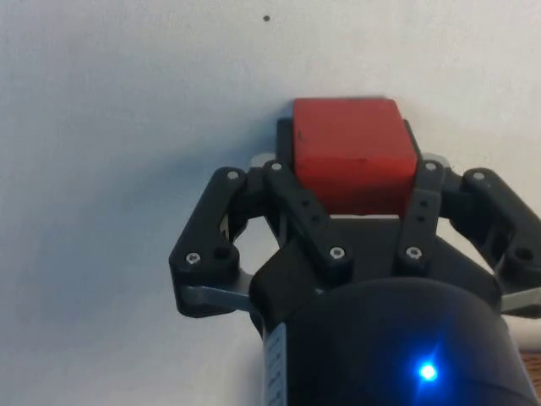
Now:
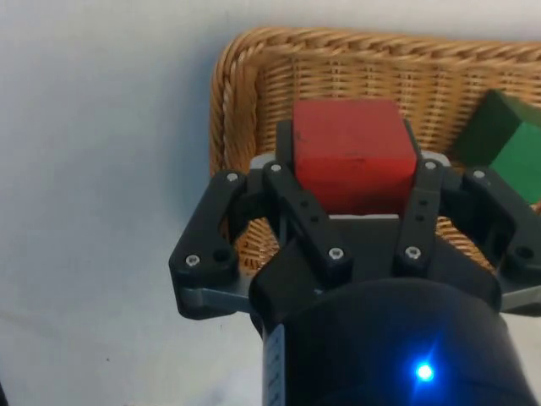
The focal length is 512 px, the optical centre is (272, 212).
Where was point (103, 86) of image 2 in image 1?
[178, 380]
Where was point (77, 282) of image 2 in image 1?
out of view
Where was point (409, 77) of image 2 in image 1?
hidden
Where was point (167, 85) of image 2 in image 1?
[237, 376]
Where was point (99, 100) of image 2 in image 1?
[172, 388]
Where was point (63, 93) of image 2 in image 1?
[140, 386]
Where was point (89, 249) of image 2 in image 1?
out of view
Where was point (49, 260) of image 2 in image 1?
out of view
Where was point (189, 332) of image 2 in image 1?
out of view
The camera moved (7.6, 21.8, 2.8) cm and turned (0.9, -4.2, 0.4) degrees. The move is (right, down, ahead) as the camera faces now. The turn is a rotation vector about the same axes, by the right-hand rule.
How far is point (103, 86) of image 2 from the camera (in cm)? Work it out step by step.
Same point in image 1: (178, 380)
Lens distortion: small
Corrected for the turn = (178, 380) rotated by (-0.9, 4.2, -0.4) degrees = (217, 388)
Parallax in y = 388 - 86 = 302 px
Pixels from centre = 388 - 212 = 176 px
Depth = (focal length * move down - pixels from centre * move ahead) / parallax = (512 * 21.8 - 176 * 2.8) / 302 = (11161.6 - 492.8) / 302 = 10668.8 / 302 = 35.3 cm
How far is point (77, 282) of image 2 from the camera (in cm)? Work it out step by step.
Same point in image 1: out of view, so can't triangulate
Depth by eye ≈ 47.4 cm
